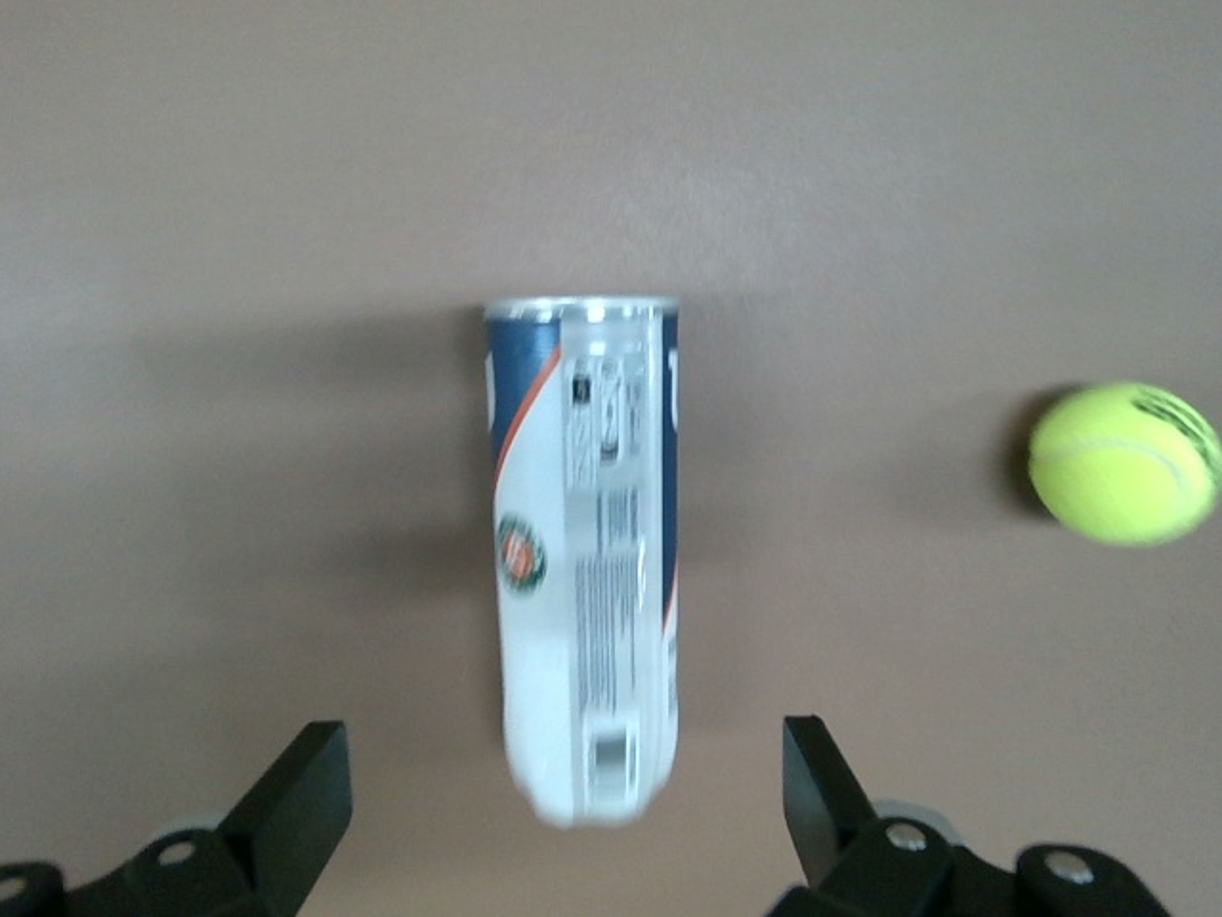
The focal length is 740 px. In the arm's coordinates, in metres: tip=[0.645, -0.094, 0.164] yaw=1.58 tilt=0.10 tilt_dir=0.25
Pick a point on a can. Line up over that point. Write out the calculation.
Can: pixel (583, 367)
Going straight down, the gripper lands at: (575, 573)
Offset right in the image ≈ 0.004 m
Offset up in the image ≈ 0.071 m
Image right, in the arm's axes = (cos(yaw), sin(yaw)) = (cos(1.58), sin(1.58)) = (-0.009, 1.000)
Image up, in the arm's axes = (-sin(yaw), cos(yaw)) = (-1.000, -0.009)
Move = offset right * image right + offset up * image up = 0.004 * (-0.009, 1.000) + 0.071 * (-1.000, -0.009) = (-0.071, 0.003) m
Goal = tip + move = (0.645, -0.094) + (-0.071, 0.003) = (0.574, -0.091) m
Length of the move = sqrt((-0.071)^2 + 0.003^2) = 0.071 m
Lined up before the move (within 0.02 m)? 0.071 >= 0.02, so no
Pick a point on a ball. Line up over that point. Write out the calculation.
Ball: pixel (1127, 463)
Going straight down, the gripper lands at: (575, 573)
Offset right in the image ≈ 0.214 m
Offset up in the image ≈ 0.030 m
Image right, in the arm's axes = (cos(yaw), sin(yaw)) = (cos(1.58), sin(1.58)) = (-0.009, 1.000)
Image up, in the arm's axes = (-sin(yaw), cos(yaw)) = (-1.000, -0.009)
Move = offset right * image right + offset up * image up = 0.214 * (-0.009, 1.000) + 0.030 * (-1.000, -0.009) = (-0.032, 0.214) m
Goal = tip + move = (0.645, -0.094) + (-0.032, 0.214) = (0.613, 0.120) m
Length of the move = sqrt((-0.032)^2 + 0.214^2) = 0.216 m
Lined up before the move (within 0.02 m)? 0.216 >= 0.02, so no
